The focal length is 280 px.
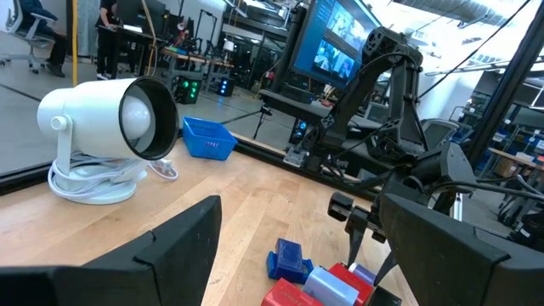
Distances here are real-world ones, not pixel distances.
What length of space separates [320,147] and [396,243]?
2.157 feet

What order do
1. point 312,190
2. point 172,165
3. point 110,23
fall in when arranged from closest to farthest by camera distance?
1. point 172,165
2. point 312,190
3. point 110,23

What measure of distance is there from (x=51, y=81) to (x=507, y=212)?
6068 mm

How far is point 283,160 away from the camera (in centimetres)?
77.5

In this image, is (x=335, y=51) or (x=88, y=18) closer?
(x=335, y=51)

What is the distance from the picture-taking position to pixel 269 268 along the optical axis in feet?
1.156

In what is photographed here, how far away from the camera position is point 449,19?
390.3cm

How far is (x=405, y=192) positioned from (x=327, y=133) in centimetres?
34.9

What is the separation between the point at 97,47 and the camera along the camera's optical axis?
11.289 feet

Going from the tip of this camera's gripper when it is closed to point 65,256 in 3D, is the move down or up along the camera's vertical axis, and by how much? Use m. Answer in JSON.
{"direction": "down", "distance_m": 0.084}

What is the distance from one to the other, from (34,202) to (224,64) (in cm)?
447.4

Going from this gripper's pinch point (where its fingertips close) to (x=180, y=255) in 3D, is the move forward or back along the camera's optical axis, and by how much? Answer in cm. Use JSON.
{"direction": "back", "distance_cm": 3.8}

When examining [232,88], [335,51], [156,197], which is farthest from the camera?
[232,88]

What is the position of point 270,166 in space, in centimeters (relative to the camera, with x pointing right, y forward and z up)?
(-0.9, 74.8, -2.7)

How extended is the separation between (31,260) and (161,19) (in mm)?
4115

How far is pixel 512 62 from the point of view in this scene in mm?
607

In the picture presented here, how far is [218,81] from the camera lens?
15.550ft

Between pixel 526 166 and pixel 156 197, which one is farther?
pixel 526 166

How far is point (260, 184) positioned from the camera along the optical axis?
616mm

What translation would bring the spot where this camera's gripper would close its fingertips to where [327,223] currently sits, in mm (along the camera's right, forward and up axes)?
(95, 429, -113)

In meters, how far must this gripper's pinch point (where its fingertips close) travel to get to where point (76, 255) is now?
0.294

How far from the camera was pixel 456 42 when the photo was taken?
3.958 meters

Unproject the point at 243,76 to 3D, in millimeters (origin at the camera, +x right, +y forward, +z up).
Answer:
(-526, 4743, 1378)

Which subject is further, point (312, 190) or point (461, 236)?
point (312, 190)

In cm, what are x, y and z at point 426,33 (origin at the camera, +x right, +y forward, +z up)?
(226.7, 406.6, 182.6)

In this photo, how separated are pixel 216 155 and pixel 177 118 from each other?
0.863ft

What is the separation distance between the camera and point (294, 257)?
1.162 ft
